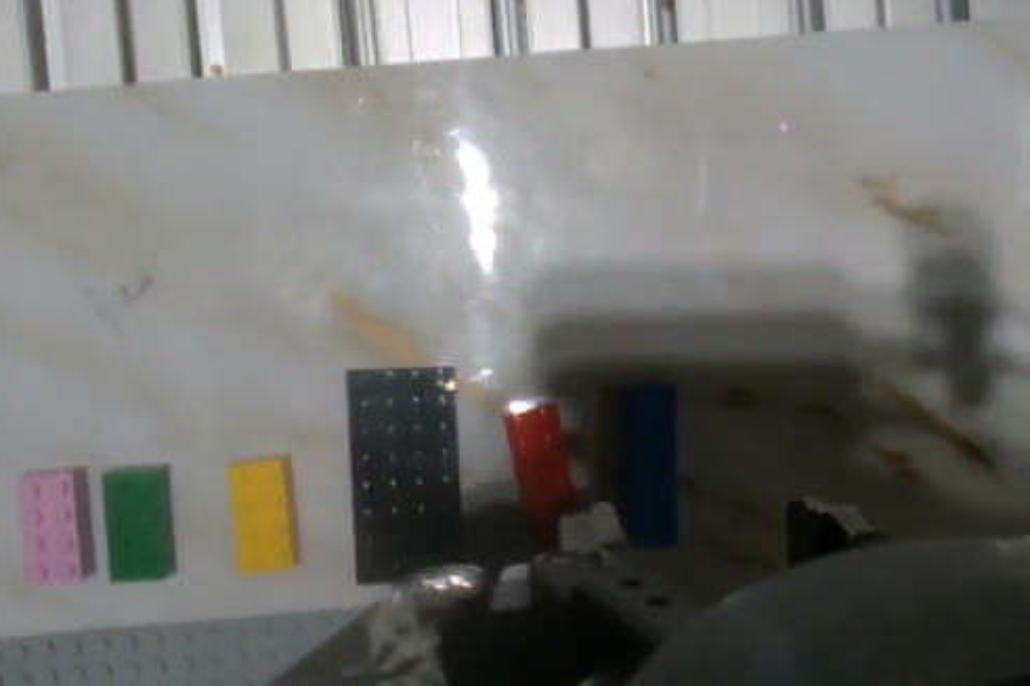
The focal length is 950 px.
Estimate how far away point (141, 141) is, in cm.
28.1
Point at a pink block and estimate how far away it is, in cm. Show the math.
Pixel: (53, 489)
Endpoints: (50, 470), (61, 583)
Apparent span = √((61 - 50)² + (583 - 470)²) = 114 px
True span ≈ 3.3 cm
Depth = focal length · true span / apparent span = 950 · 3.3 / 114 = 27.5 cm
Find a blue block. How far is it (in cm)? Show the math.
Pixel: (649, 487)
Endpoints: (649, 384), (649, 546)
Apparent span = 546 - 384 = 162 px
True span ≈ 4.8 cm
Depth = focal length · true span / apparent span = 950 · 4.8 / 162 = 28.1 cm
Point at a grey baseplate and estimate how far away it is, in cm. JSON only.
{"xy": [235, 653], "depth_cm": 28.5}
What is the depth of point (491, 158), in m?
0.285
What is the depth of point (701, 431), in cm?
29.0
